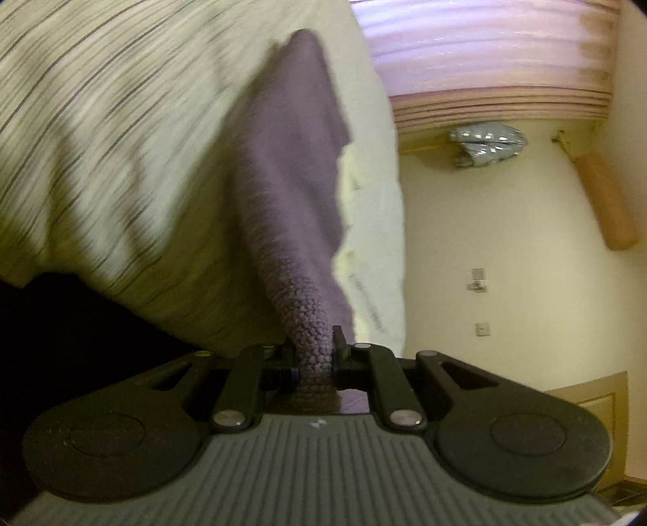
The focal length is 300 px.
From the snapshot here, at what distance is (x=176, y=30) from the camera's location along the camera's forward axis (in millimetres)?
145

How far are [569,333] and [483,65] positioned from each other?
1864mm

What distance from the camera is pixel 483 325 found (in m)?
1.740

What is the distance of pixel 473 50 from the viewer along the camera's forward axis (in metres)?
1.390

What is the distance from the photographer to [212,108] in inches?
7.40

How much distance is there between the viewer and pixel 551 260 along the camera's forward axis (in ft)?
5.308

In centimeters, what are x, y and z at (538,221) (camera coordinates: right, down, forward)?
(160.1, -24.2, 173.7)

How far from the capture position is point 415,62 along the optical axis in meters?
1.556

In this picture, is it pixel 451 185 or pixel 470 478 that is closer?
pixel 470 478

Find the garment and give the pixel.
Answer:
(291, 170)

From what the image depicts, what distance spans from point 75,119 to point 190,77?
3.77 inches

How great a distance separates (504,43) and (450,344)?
204.6 centimetres

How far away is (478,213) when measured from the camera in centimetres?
197.7

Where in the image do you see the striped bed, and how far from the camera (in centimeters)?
(101, 134), 11.2 centimeters

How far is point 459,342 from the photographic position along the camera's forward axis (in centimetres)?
178.3

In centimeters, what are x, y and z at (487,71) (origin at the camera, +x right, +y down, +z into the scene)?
(114.5, -124.0, 150.2)

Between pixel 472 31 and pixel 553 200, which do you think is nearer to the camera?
pixel 472 31

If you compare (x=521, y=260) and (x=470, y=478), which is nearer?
(x=470, y=478)

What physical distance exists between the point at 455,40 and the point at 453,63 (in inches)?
7.08
